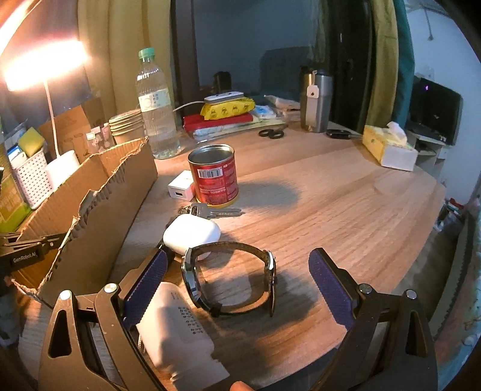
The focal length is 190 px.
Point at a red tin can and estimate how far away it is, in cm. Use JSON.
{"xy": [215, 177], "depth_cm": 19.9}
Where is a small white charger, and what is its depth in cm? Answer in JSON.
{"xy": [180, 188], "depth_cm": 23.2}
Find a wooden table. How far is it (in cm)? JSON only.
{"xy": [346, 192], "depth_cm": 22.7}
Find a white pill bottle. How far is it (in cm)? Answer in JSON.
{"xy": [177, 334], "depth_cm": 7.9}
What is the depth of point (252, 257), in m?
0.165
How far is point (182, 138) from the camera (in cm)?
44.3
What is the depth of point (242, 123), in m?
0.460
